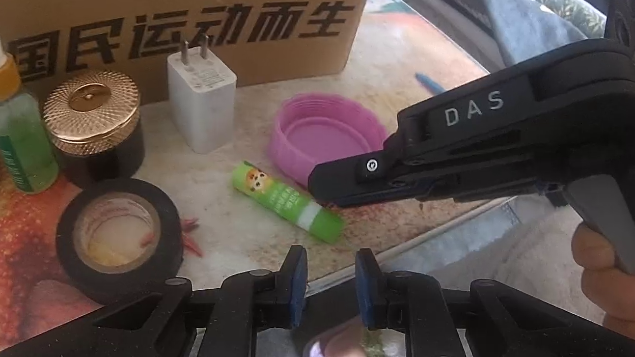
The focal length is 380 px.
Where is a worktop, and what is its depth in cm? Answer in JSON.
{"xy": [382, 46], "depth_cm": 36.3}
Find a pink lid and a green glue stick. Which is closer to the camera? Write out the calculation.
Pink lid: at (326, 132), depth ≈ 23.8 cm
Green glue stick: at (287, 201), depth ≈ 19.2 cm
Comparison: 19.2 < 23.8
Closer to the camera: green glue stick
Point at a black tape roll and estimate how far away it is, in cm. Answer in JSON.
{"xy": [119, 234], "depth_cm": 16.6}
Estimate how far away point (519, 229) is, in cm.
24.1
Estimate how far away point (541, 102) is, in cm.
9.3
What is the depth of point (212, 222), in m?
0.189
